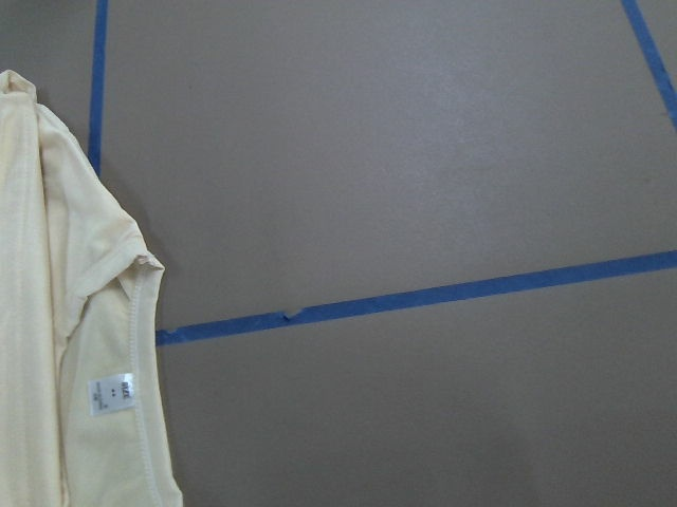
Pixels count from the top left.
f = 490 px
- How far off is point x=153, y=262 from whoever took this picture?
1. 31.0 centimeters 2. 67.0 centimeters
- 1
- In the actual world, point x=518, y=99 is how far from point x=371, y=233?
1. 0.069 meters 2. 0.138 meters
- 2
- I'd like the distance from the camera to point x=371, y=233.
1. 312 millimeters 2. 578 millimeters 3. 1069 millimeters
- 1
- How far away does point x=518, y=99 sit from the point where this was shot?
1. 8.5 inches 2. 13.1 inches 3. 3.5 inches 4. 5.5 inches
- 2
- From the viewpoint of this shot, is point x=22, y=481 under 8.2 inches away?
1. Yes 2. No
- 2
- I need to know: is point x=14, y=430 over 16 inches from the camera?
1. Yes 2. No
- 2
